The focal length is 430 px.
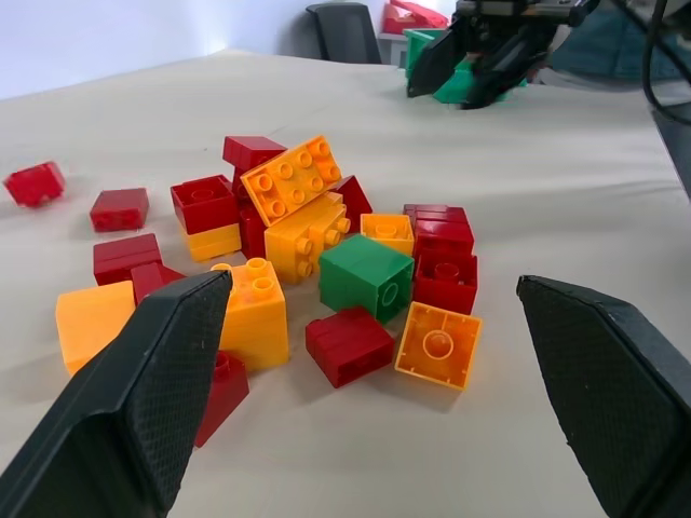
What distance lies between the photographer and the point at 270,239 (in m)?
0.235

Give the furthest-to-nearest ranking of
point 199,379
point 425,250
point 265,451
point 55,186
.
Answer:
point 55,186 > point 425,250 > point 265,451 > point 199,379

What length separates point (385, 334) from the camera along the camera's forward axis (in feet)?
0.639

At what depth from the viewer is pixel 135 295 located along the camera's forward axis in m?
0.193

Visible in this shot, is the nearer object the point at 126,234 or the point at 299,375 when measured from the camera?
the point at 299,375

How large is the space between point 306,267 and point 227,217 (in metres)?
0.059

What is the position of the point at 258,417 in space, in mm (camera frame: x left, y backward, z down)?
(36, -177, 66)

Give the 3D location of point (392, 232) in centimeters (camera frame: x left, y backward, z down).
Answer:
(-2.7, -25.0, -1.6)

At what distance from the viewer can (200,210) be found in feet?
0.814

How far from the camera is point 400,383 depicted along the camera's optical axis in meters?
0.193

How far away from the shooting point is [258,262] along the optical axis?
19.4cm

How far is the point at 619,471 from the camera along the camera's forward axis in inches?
2.62

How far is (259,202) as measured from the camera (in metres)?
0.234

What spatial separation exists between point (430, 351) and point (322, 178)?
0.121 meters

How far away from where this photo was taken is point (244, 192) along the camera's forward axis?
253mm

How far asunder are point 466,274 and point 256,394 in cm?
12.4

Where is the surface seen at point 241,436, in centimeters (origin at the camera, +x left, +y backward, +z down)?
(4.2, -17.0, 7.1)

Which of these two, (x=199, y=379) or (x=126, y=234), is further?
(x=126, y=234)

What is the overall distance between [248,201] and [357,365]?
0.124 metres

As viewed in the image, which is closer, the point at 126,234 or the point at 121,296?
the point at 121,296

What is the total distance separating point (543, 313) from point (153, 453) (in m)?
0.079

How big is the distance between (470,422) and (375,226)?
124 millimetres

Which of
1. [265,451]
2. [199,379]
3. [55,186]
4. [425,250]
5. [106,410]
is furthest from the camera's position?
[55,186]
